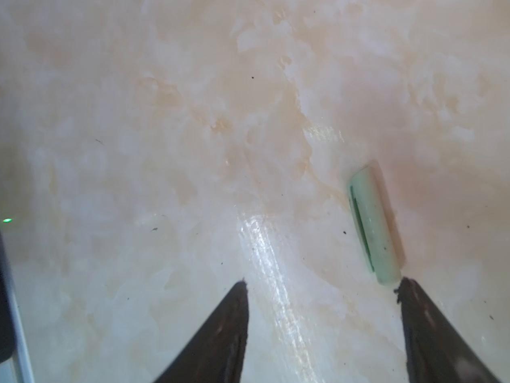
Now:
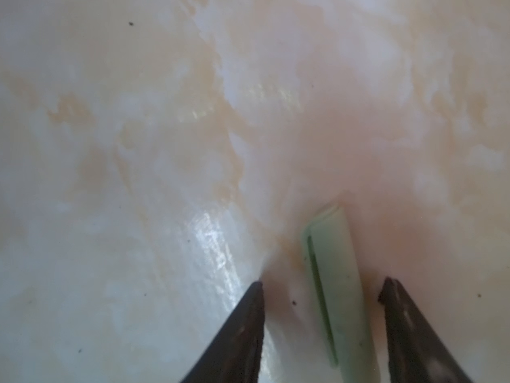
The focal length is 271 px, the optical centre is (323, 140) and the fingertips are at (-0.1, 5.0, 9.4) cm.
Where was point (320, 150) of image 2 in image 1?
[355, 136]
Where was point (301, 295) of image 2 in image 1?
[349, 226]
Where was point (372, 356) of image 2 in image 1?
[394, 259]
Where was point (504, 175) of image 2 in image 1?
[476, 144]
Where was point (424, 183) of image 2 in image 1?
[422, 152]
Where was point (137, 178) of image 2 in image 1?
[254, 159]
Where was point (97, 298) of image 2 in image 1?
[232, 231]
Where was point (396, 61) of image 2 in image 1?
[398, 81]
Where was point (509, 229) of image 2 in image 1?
[483, 179]
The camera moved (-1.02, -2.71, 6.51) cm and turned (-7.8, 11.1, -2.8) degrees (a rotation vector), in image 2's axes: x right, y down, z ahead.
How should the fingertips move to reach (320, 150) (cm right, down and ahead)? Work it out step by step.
In image 1: (355, 136)
Lens distortion: small
With the camera's turn undone = (355, 136) rotated by (7.8, -11.1, 2.8) degrees = (303, 99)
Disparity in y = 99 - 150 = -51 px
Pixels from centre = 99 - 140 = -41 px
Depth = (focal length * move down - pixels from centre * move ahead) / disparity = (271 * (-2.71) - (-41) * 6.51) / (-51) = (-734.41 - (-266.91)) / (-51) = -467.5 / (-51) = 9.2 cm
Right of the camera = (x - centre x) * depth / focal length = (320 - 323) * 9.2 / 271 = -0.1 cm
Down from the camera = (y - centre y) * depth / focal length = (150 - 140) * 9.2 / 271 = 0.3 cm
Offset = (right, down, depth) - fingertips = (-0.1, 0.3, 9.2) - (-0.1, 5.0, 9.4) = (0.0, -4.7, -0.2) cm
Would closing now pinch that exact spot? no
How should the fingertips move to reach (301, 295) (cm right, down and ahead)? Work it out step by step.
In image 1: (349, 226)
Lens distortion: small
With the camera's turn undone = (349, 226) rotated by (7.8, -11.1, 2.8) degrees = (293, 187)
Disparity in y = 187 - 295 = -108 px
Pixels from centre = 187 - 140 = 47 px
Depth = (focal length * move down - pixels from centre * move ahead) / disparity = (271 * (-2.71) - 47 * 6.51) / (-108) = (-734.41 - 305.97) / (-108) = -1040.38 / (-108) = 9.6 cm
Right of the camera ≈ -0.8 cm
Down from the camera ≈ 5.2 cm
Offset = (right, down, depth) - fingertips = (-0.8, 5.2, 9.6) - (-0.1, 5.0, 9.4) = (-0.7, 0.2, 0.2) cm
Would closing now pinch that exact spot? yes
